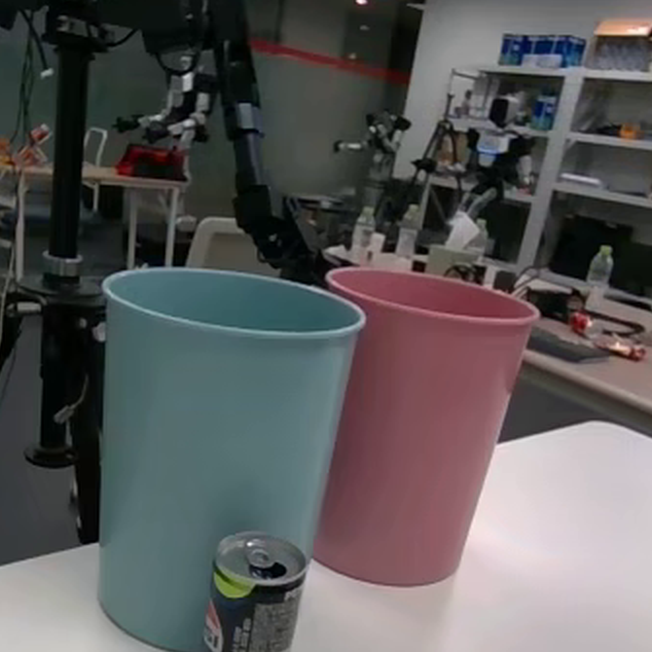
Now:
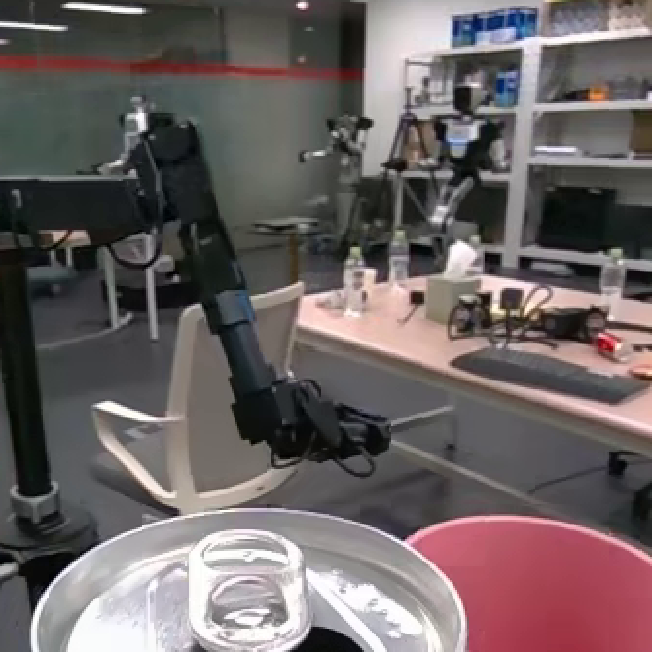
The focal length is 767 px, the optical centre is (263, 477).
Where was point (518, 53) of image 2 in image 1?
[560, 80]
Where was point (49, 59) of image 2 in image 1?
hidden
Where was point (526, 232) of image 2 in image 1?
[540, 255]
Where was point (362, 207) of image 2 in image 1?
[387, 205]
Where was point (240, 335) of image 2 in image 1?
[249, 142]
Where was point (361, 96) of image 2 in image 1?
[403, 99]
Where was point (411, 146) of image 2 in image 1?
[444, 155]
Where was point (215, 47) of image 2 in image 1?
[270, 28]
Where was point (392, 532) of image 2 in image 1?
hidden
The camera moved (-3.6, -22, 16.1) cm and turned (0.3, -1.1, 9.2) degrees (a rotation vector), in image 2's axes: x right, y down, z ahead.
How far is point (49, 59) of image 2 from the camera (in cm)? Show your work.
In image 1: hidden, so can't triangulate
Depth ≈ 649.5 cm
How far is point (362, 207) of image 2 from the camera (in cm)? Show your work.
In image 1: (387, 205)
Lens distortion: small
With the camera's turn undone = (387, 205) rotated by (-0.3, 1.1, -9.2) degrees = (357, 191)
Shift in y = 191 - 207 = -16 px
Pixels from centre = 191 - 477 = -286 px
Depth = (focal length · move down - pixels from centre · move ahead) / shift = (767 · (-22) - (-286) · 16.1) / (-16) = (-16874 - (-4604.6)) / (-16) = -12269.4 / (-16) = 766.8 cm
